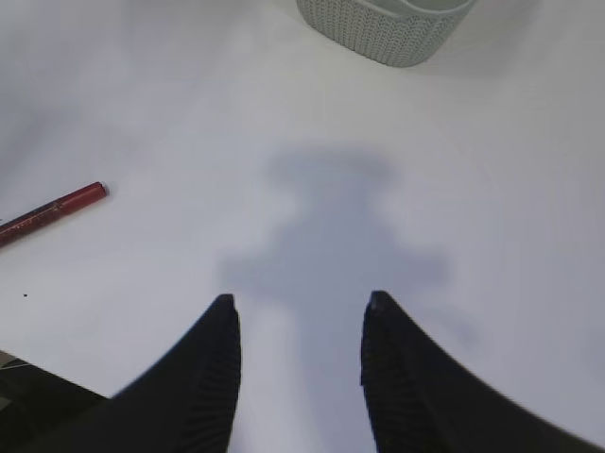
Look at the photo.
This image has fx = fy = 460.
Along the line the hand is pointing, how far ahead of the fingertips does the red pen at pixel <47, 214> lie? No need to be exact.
0.22 meters or so.
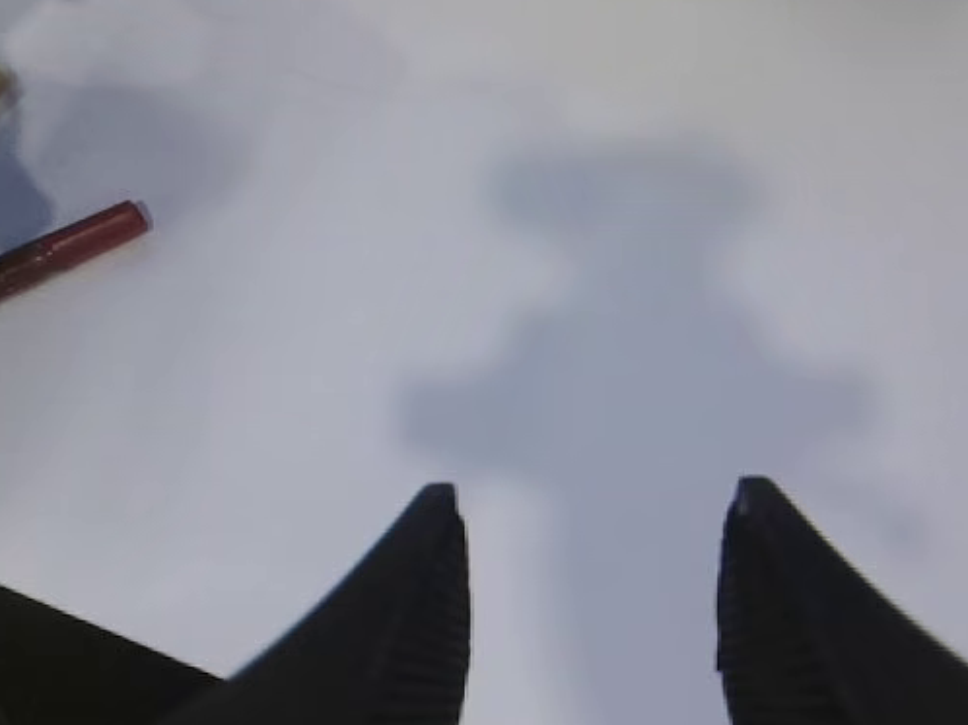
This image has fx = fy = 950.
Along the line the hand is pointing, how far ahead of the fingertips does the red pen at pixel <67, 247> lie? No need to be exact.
0.22 meters or so.
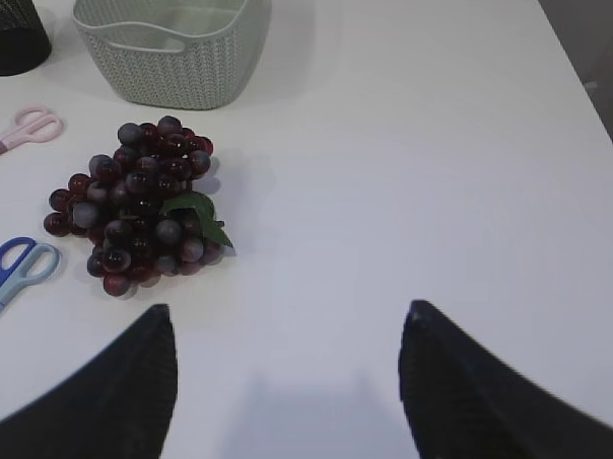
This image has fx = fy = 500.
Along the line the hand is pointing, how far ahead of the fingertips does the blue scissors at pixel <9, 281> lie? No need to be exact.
0.22 meters or so.
